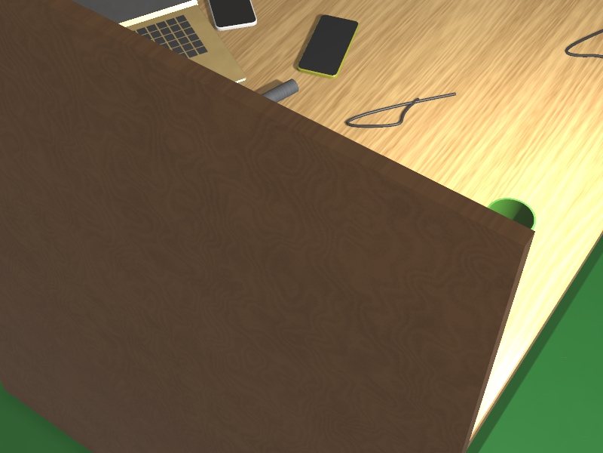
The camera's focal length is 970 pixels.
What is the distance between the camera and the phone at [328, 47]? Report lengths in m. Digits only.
1.72
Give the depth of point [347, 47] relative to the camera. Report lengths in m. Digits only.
1.72
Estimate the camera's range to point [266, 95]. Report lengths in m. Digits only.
1.62
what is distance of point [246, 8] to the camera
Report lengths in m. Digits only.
1.79
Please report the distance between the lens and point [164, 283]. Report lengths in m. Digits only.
1.34
